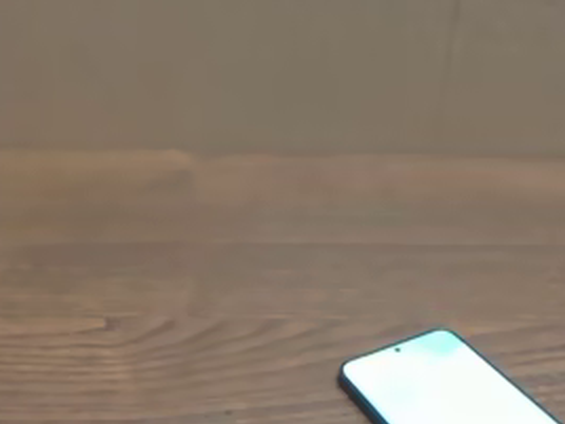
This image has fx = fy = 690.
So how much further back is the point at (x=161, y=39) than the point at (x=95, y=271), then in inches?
5.4 inches.
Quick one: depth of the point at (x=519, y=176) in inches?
23.4 inches.
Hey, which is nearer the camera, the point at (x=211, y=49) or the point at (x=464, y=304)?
The point at (x=464, y=304).
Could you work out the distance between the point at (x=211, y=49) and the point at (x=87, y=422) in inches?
14.0 inches.
